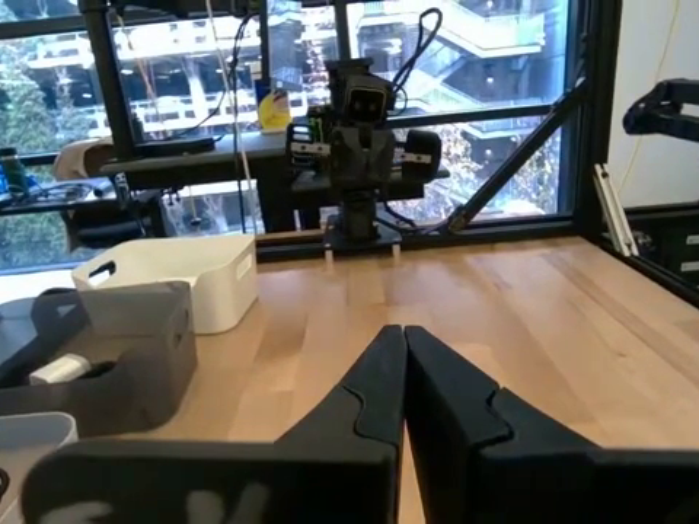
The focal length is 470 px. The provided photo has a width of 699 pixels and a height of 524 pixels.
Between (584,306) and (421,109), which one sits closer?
(584,306)

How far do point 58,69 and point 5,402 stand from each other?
11.788 feet

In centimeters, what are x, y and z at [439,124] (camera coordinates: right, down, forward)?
(62.3, -95.8, 328.9)

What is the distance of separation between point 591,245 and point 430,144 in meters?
0.32

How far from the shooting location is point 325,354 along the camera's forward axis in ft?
1.58

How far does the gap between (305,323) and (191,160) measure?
0.68 metres

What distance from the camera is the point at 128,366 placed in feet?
1.20

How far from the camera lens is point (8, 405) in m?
0.36

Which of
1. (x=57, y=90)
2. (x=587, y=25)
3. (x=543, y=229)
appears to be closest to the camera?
(x=587, y=25)

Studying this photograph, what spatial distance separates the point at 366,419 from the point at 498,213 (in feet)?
2.67

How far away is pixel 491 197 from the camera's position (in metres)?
0.74

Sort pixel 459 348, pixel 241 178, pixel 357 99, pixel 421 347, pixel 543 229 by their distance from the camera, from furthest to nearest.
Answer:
pixel 241 178 → pixel 543 229 → pixel 357 99 → pixel 459 348 → pixel 421 347

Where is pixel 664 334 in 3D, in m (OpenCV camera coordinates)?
(0.309, 0.071, 0.458)

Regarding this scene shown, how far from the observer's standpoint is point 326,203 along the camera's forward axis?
107.8 centimetres

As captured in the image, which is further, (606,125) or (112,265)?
(606,125)

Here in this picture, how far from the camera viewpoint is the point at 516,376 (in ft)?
1.36

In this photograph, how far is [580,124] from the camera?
70.7 centimetres

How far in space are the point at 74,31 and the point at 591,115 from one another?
138.86 inches

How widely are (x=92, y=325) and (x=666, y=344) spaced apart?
57.9 centimetres

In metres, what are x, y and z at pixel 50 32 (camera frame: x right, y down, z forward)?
(-1.998, -1.532, 3.122)

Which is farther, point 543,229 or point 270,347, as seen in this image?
point 543,229

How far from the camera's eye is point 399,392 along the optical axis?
0.237 feet

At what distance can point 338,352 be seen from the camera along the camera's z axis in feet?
1.58
